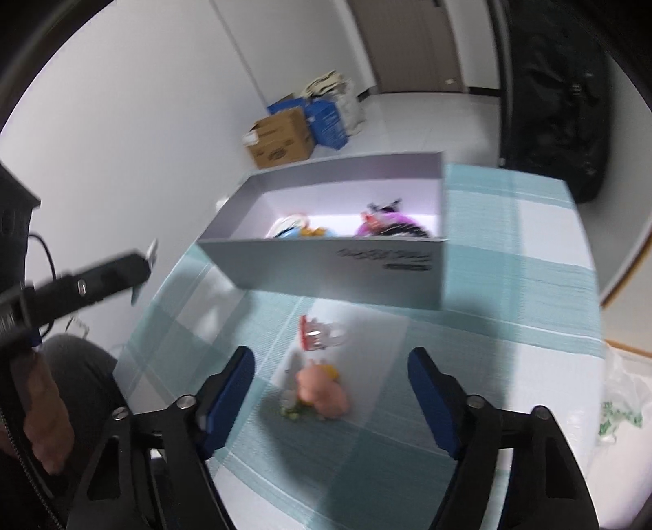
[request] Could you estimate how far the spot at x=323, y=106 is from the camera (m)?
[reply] 1.068 m.
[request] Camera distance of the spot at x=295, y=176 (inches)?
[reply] 8.5 in.
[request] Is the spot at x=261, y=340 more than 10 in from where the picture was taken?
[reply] No.
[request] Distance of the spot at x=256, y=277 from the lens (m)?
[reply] 0.194 m.
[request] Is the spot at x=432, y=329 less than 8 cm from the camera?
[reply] No.
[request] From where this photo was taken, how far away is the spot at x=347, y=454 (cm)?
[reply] 11.5 cm.
